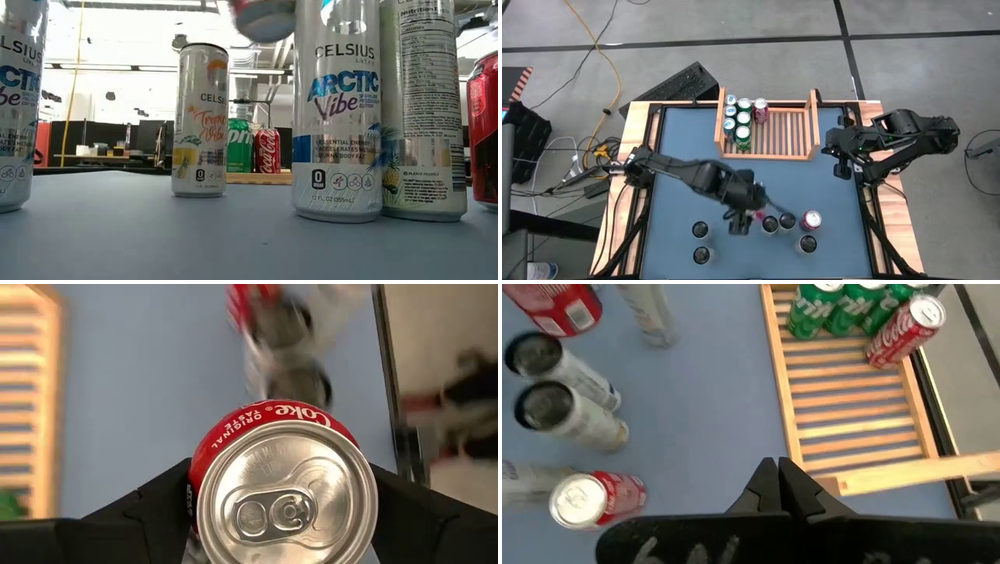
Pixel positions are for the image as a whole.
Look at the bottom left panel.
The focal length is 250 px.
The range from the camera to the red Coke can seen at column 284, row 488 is 7.2 cm.
